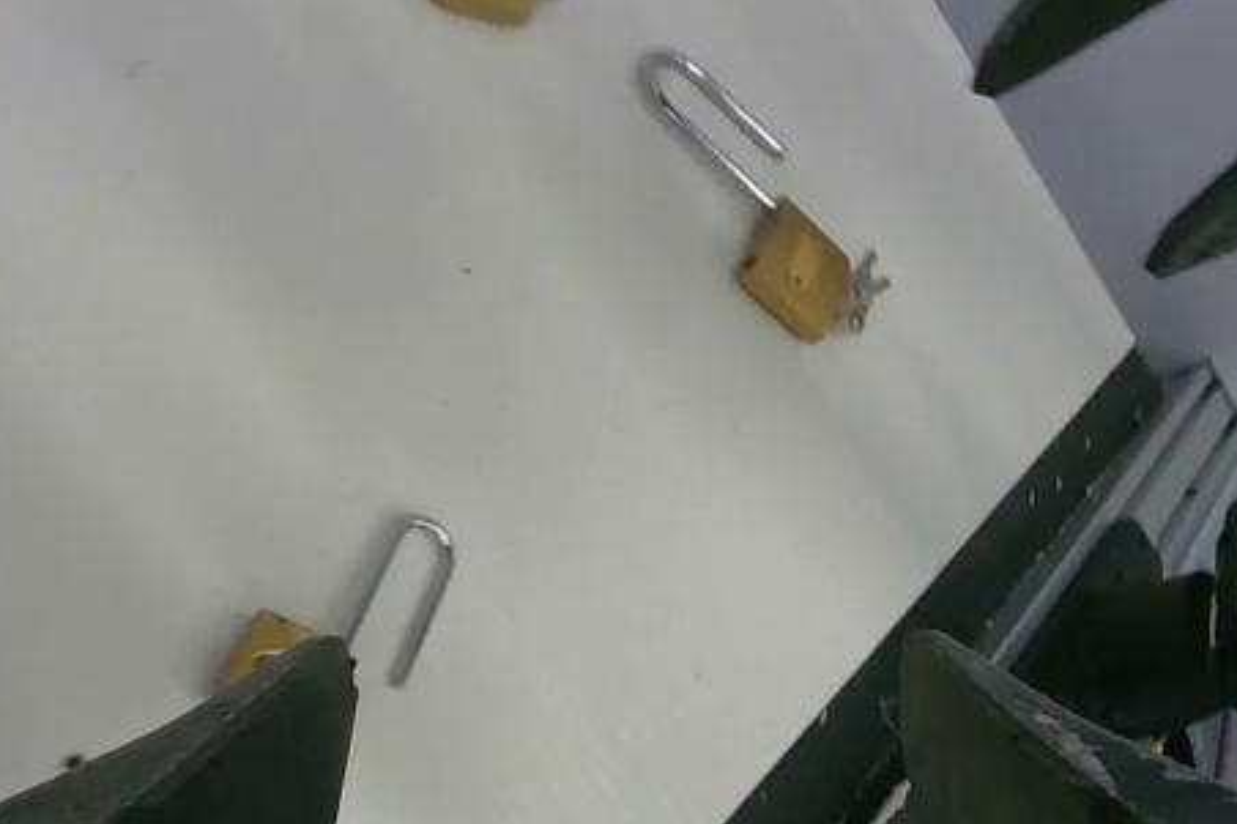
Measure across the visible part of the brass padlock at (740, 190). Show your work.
Real span ≈ 15.1 cm
Edges: (639, 70), (858, 329)
Apparent span = √((858 − 639)² + (329 − 70)²) = 339 px
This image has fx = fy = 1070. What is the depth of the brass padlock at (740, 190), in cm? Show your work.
Depth = focal length × real span ÷ apparent span = 1070 × 15.1 ÷ 339 = 47.7 cm
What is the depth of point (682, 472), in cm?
40.7
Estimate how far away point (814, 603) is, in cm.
42.8
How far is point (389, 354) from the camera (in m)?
0.346
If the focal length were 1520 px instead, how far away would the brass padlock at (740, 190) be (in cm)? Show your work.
Depth = focal length × real span ÷ apparent span = 1520 × 15.1 ÷ 339 = 67.7 cm
